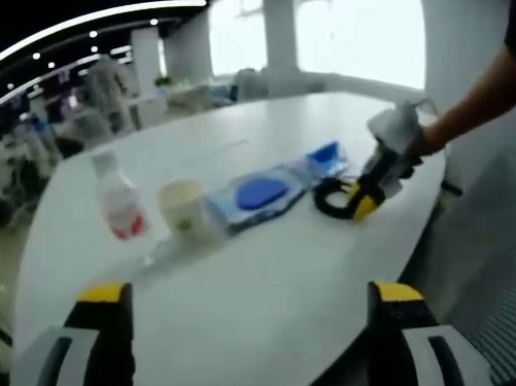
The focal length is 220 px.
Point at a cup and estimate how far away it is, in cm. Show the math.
Pixel: (179, 197)
Edge pixels: (179, 180), (183, 239)
Size in pixels = √((183 - 179)² + (239 - 180)²) = 59 px
Physical size ≈ 9.0 cm
Distance from the camera = focal length · physical size / size in pixels = 220 · 9.0 / 59 = 33.6 cm
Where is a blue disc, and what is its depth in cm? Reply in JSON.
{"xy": [256, 191], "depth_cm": 41.9}
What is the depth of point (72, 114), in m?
1.785
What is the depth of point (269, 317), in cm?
21.9
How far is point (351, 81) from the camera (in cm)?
213.6
